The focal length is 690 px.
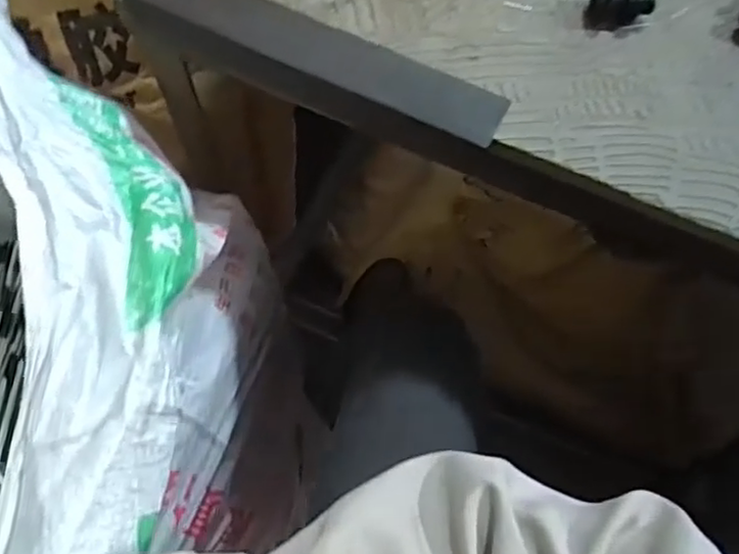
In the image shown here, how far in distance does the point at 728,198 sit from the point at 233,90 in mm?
621

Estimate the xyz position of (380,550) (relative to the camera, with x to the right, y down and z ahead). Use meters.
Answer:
(0.003, 0.082, 0.210)

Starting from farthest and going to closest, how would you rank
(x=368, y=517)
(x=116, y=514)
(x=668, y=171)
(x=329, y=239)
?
(x=329, y=239)
(x=668, y=171)
(x=116, y=514)
(x=368, y=517)

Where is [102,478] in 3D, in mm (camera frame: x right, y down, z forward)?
(-126, 95, 335)

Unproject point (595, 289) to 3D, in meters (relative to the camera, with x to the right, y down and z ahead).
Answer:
(0.312, 0.017, 0.948)

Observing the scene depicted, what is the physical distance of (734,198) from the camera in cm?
38.3

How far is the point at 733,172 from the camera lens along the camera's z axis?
393 mm

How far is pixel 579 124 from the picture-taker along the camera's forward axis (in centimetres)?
40.3

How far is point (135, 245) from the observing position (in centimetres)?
41.0

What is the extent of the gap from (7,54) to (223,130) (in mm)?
475

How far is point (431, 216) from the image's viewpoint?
3.659 ft

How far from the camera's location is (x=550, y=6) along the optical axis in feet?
1.43

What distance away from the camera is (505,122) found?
15.86 inches

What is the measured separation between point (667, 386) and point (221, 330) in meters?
0.71

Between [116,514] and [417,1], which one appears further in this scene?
[417,1]

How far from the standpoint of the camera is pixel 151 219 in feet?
1.36

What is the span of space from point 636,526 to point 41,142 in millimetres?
367

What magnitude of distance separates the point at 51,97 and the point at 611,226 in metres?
0.69

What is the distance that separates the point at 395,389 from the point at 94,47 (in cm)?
47.2

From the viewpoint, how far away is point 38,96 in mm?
419

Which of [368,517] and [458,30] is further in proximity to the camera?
[458,30]

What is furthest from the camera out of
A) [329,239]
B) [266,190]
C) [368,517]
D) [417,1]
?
[329,239]
